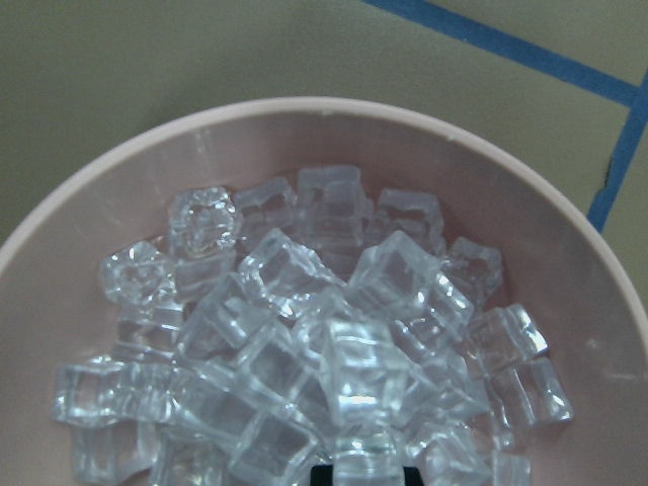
* **distance to the spot at (484, 49) minus distance to the spot at (344, 118):** 0.091 m
* **camera depth of the spot at (347, 388):** 0.130 m
* **viewer distance to the spot at (13, 30):** 0.202 m
